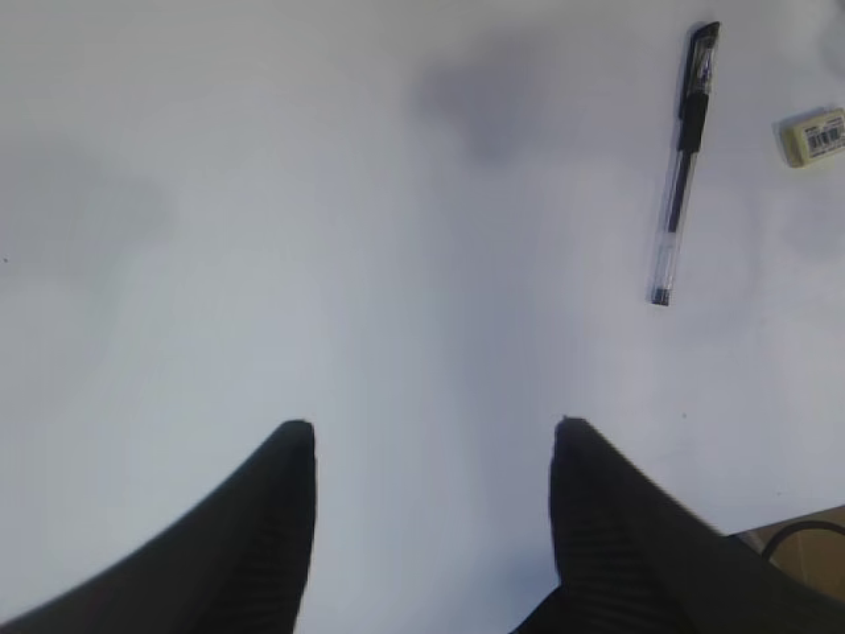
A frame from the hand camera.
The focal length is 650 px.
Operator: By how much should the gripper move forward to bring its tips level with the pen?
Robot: 0.270 m
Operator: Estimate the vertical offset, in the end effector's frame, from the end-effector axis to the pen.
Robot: 0.073 m up
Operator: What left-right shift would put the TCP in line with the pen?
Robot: 0.143 m right
